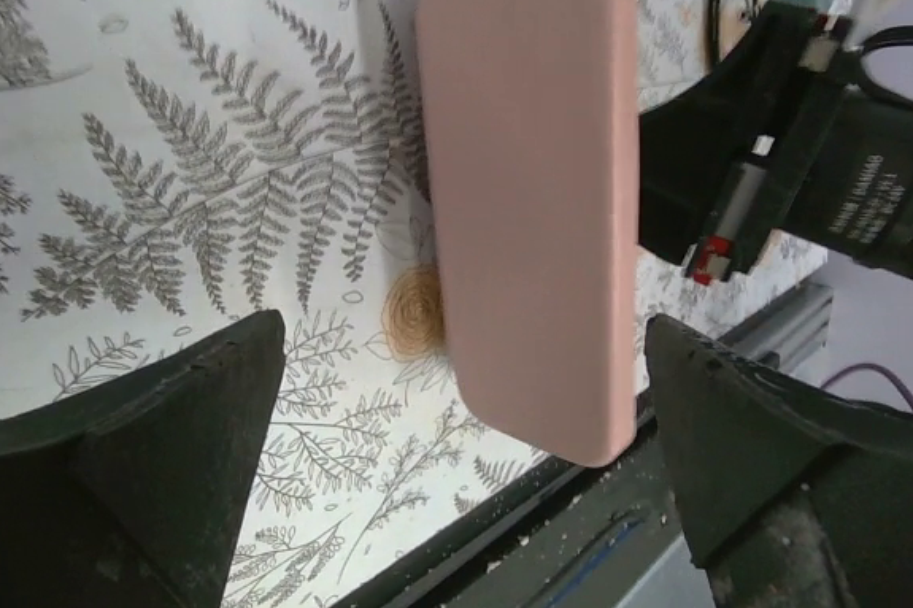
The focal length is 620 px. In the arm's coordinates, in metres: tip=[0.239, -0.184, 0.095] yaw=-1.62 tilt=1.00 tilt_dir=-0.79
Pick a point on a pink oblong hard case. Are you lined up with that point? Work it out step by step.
Pink oblong hard case: at (529, 177)
Spot straight below the gripper: (277, 266)
Gap right in the image ≈ 0.050 m
Gap up in the image ≈ 0.031 m
Image right, in the arm's axes = (cos(yaw), sin(yaw)) = (cos(-1.62), sin(-1.62)) = (-0.049, -0.999)
Image up, in the arm's axes = (-sin(yaw), cos(yaw)) = (0.999, -0.049)
Move = gap right × image right + gap up × image up = 0.050 × (-0.049, -0.999) + 0.031 × (0.999, -0.049) = (0.029, -0.051) m
Target = tip + move = (0.239, -0.184) + (0.029, -0.051) = (0.268, -0.235) m
Distance to move = √(0.029² + (-0.051)²) = 0.059 m
Lined up (within 0.02 m)? 0.059 ≥ 0.02, so no
